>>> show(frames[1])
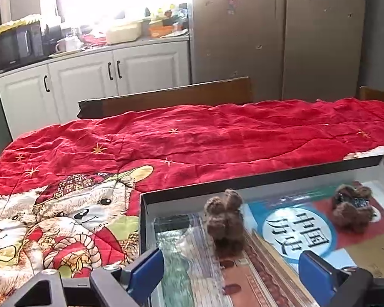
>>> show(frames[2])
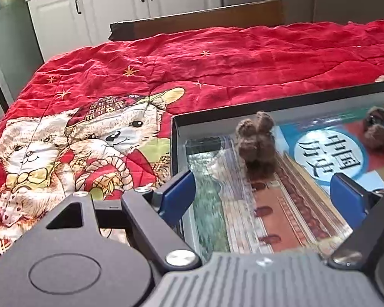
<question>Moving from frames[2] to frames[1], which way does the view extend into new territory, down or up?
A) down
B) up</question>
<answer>B) up</answer>
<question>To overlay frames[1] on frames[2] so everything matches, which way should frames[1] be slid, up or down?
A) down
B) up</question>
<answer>B) up</answer>
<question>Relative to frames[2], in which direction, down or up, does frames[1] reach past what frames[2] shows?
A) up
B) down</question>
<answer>A) up</answer>
